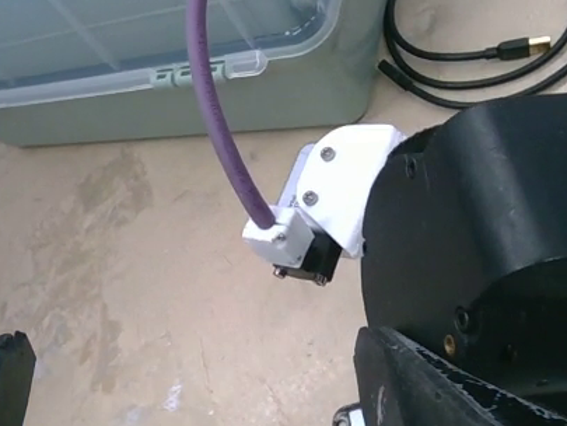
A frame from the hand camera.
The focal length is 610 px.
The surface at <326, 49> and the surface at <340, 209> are 16.9 centimetres apart.
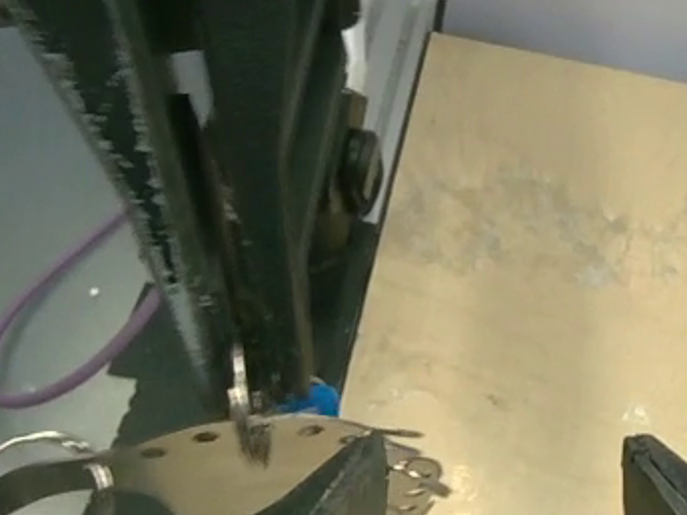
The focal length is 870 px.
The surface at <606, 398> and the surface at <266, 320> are 42.6 centimetres apart.
